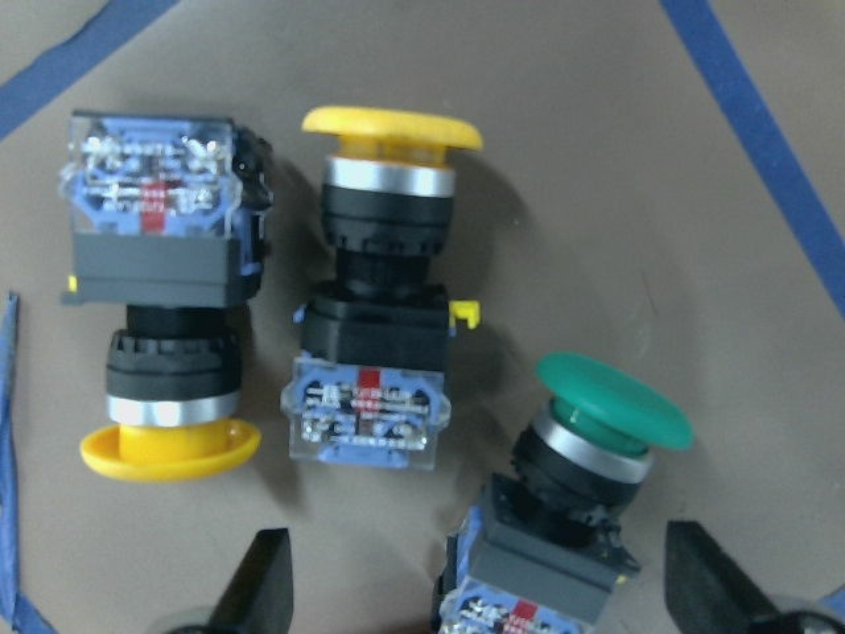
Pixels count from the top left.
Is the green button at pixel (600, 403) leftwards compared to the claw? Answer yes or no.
No.
